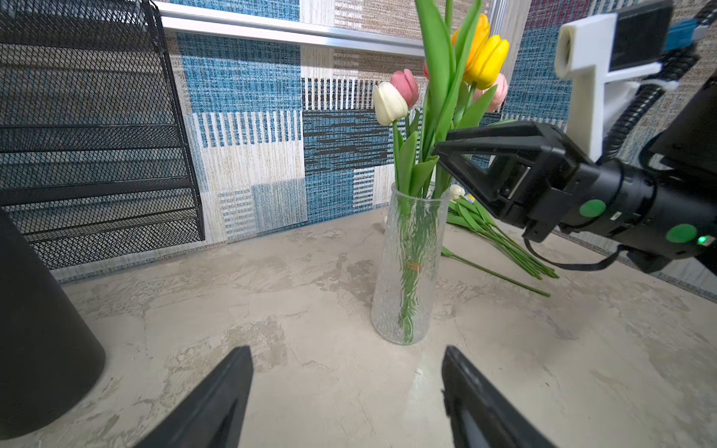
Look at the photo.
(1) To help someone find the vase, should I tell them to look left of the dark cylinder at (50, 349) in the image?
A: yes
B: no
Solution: B
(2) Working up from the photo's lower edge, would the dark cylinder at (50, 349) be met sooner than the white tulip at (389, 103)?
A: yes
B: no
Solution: A
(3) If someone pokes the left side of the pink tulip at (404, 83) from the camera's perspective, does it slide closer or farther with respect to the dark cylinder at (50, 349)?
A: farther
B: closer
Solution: A
